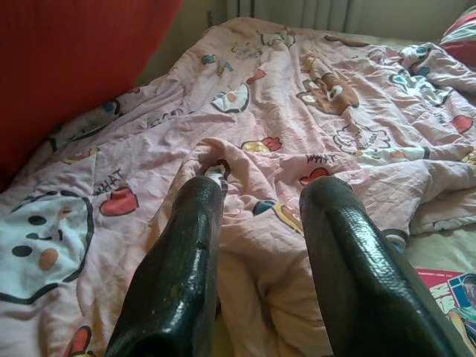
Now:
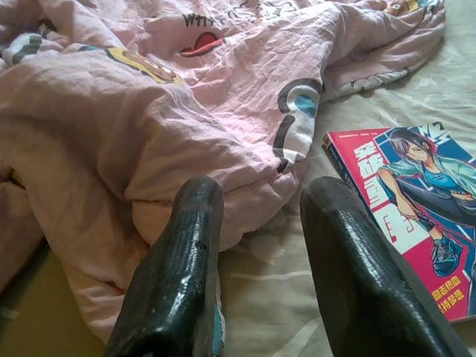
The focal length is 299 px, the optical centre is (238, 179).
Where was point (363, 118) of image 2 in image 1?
[440, 257]
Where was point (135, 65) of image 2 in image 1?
[291, 224]
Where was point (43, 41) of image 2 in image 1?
[228, 185]
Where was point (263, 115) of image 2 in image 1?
hidden
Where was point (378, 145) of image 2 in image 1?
[452, 287]
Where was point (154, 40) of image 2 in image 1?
[284, 172]
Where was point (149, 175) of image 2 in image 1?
[293, 298]
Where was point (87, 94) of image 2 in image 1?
[270, 250]
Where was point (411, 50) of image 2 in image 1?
out of view
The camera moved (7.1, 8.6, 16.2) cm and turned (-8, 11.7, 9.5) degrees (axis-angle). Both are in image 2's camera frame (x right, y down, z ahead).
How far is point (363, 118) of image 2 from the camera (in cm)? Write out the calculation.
In image 1: (440, 257)
Lens distortion: small
Without the rotation = (440, 257) rotated by (8, -11.7, -9.5) degrees = (364, 183)
Shift in y = 183 - 118 = 65 px
Pixels from centre = 183 - 179 = 4 px
Depth = (focal length * move down - pixels from centre * move ahead) / shift = (299 * 8.6 - 4 * 16.2) / 65 = (2571.4 - 64.8) / 65 = 2506.6 / 65 = 38.6 cm
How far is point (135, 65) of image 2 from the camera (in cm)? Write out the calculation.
In image 1: (291, 224)
Lens distortion: small
Without the rotation = (291, 224) rotated by (8, -11.7, -9.5) degrees = (232, 177)
Shift in y = 177 - 65 = 112 px
Pixels from centre = 177 - 179 = -2 px
Depth = (focal length * move down - pixels from centre * move ahead) / shift = (299 * 8.6 - (-2) * 16.2) / 112 = (2571.4 - (-32.4)) / 112 = 2603.8 / 112 = 23.2 cm
